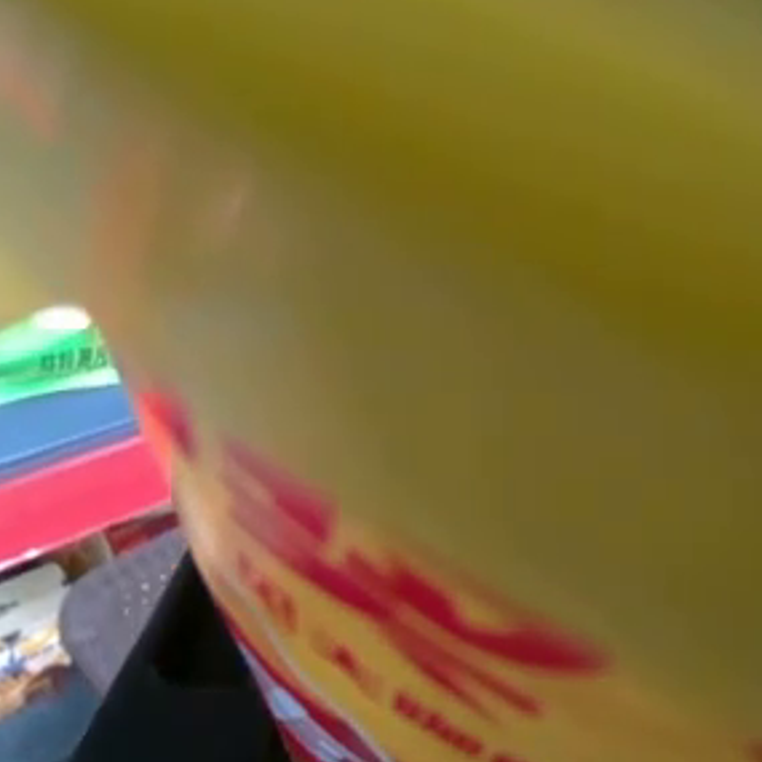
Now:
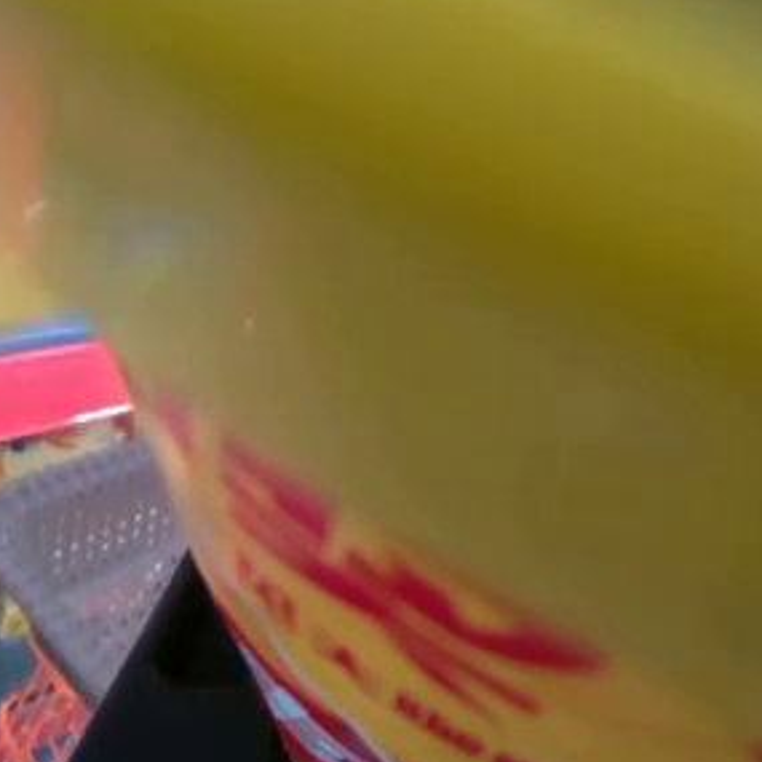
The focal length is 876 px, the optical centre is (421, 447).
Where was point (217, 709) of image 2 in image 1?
on the gripper
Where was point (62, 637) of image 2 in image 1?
hidden
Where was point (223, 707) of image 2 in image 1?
on the gripper
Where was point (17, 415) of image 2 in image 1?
[96, 507]
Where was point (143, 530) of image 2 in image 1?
hidden
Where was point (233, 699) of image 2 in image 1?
on the gripper
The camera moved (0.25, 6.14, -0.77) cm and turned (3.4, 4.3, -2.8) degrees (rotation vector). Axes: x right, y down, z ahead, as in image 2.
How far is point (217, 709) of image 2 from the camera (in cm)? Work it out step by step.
In image 1: it moves with the camera, so can't triangulate
Depth by eye ≈ 8.1 cm
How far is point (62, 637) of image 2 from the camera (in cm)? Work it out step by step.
In image 1: hidden, so can't triangulate
Depth by eye ≈ 39.0 cm
